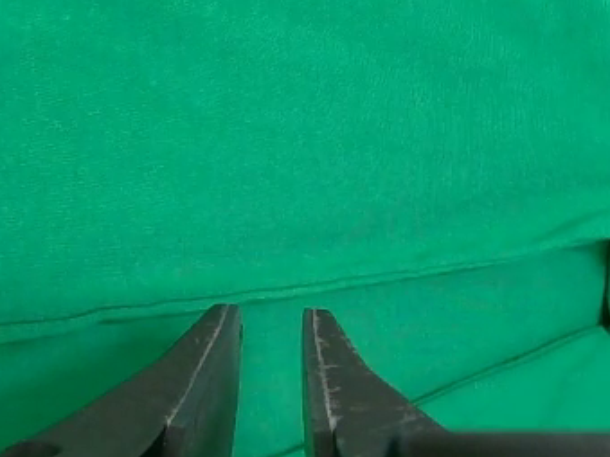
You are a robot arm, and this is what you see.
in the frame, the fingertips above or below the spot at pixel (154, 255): Below
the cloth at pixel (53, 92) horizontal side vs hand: Left
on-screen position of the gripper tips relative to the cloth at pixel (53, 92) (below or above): Below
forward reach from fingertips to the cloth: 4 cm
